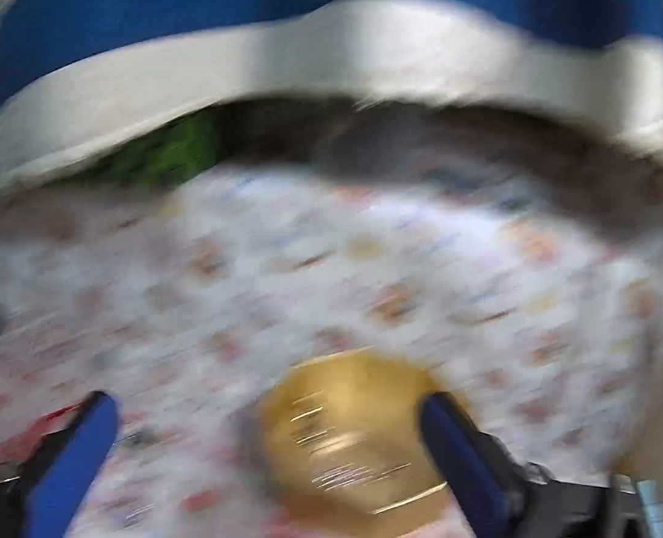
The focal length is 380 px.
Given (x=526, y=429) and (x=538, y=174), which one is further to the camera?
(x=538, y=174)

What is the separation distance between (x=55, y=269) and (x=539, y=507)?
0.358 meters

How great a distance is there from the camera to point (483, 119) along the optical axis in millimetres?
310

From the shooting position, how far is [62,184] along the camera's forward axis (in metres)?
0.229

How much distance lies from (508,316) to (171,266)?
0.238 meters

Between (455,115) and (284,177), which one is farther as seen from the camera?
(455,115)

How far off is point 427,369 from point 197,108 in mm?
215

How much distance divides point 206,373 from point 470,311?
19.3cm

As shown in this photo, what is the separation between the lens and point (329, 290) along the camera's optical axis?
248mm

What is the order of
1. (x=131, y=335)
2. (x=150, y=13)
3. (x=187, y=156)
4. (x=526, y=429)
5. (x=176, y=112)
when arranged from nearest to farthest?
(x=150, y=13) < (x=176, y=112) < (x=187, y=156) < (x=526, y=429) < (x=131, y=335)

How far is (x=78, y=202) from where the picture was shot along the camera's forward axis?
234mm

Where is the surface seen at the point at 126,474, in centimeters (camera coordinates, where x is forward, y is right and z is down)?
(16.8, -11.4, 11.9)

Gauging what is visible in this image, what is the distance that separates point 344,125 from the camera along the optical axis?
0.219 meters

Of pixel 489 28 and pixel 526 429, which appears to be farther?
pixel 526 429

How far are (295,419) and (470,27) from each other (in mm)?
252

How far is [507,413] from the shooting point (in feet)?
0.881

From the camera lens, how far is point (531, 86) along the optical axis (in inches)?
8.08

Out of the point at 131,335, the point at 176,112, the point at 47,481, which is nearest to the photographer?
the point at 47,481

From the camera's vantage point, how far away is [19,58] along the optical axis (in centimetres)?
11.3

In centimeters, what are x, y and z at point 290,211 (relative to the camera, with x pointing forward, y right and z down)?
(22.6, -2.5, -3.5)

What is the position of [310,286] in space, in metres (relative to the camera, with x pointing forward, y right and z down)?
(0.248, -0.014, 0.011)

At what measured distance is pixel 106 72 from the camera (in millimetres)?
132
